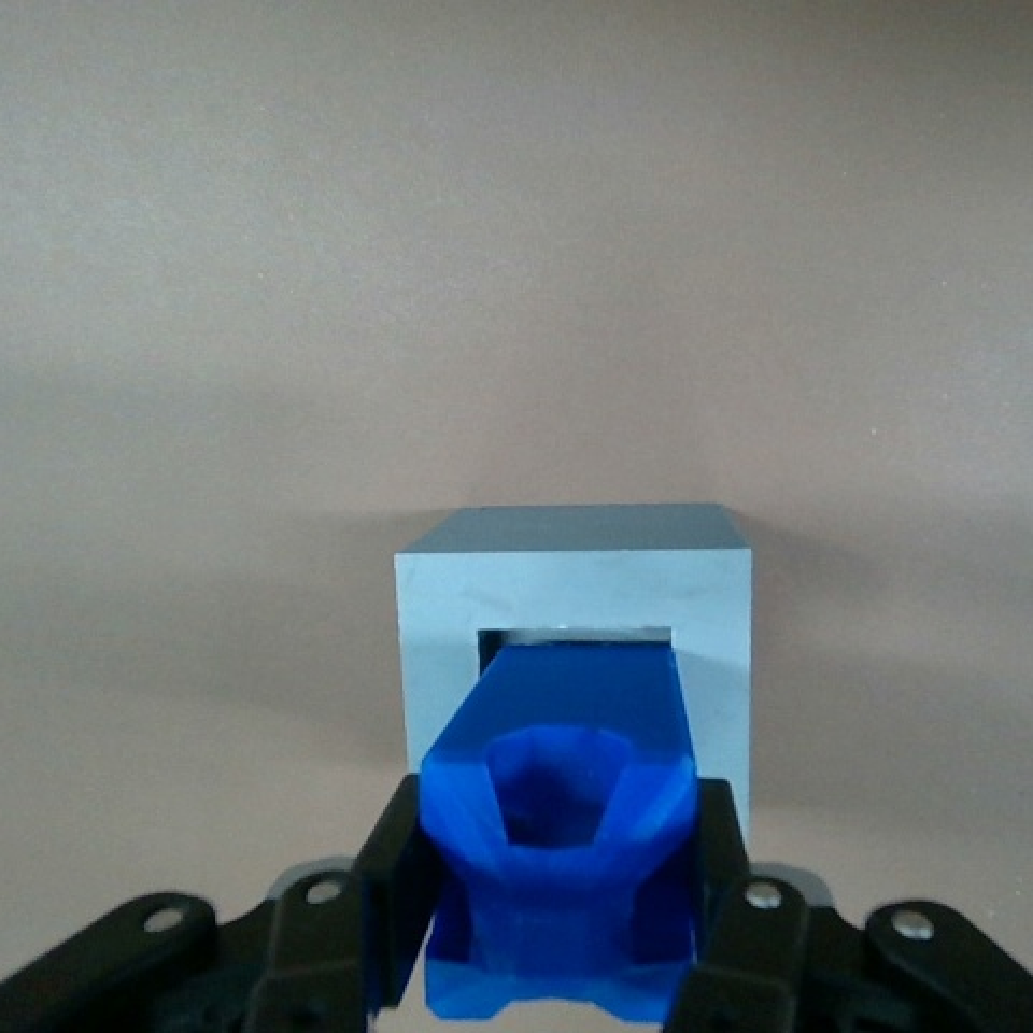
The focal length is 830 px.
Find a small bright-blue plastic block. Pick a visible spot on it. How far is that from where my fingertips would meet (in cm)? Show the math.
Where the fingertips would meet: pixel (577, 802), depth ≈ 15.5 cm
Small bright-blue plastic block: pixel (560, 775), depth ≈ 14.7 cm
Forward = object depth − fingertip depth = 14.7 − 15.5 = -0.8 cm
Right of the fingertips ≈ -0.2 cm
Down from the fingertips ≈ -0.8 cm
Distance = √(forward² + right² + down²) = √((-0.8)² + (-0.2)² + (-0.8)²) = 1.1 cm
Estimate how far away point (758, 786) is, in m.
0.301
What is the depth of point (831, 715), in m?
0.297
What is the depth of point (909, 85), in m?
0.263
